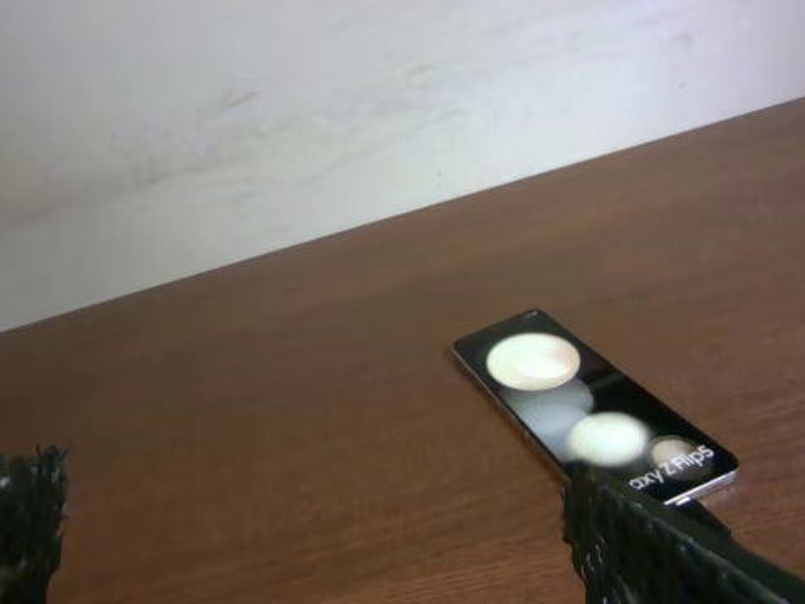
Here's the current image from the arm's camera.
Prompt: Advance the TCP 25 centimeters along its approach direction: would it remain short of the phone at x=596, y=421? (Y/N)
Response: N

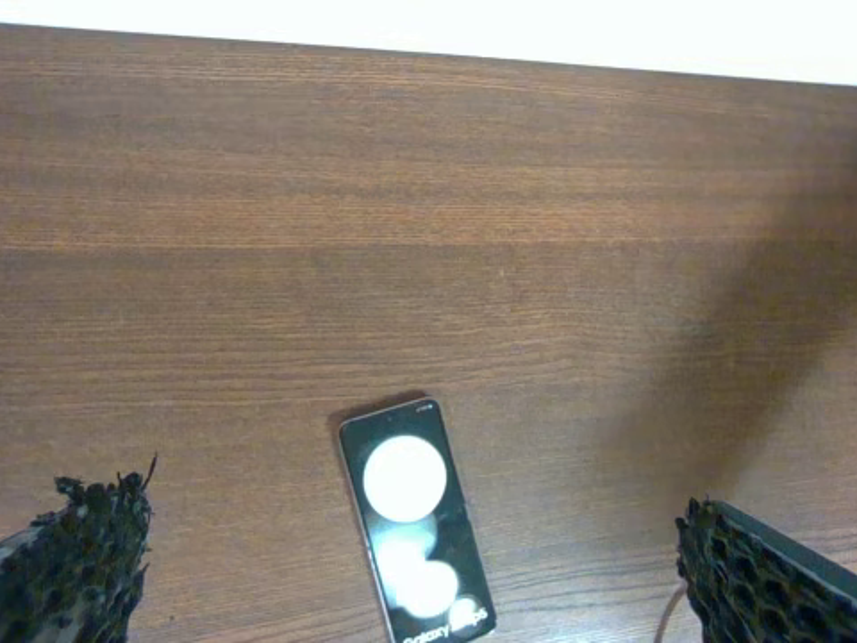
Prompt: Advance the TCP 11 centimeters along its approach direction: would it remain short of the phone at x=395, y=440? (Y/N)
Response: Y

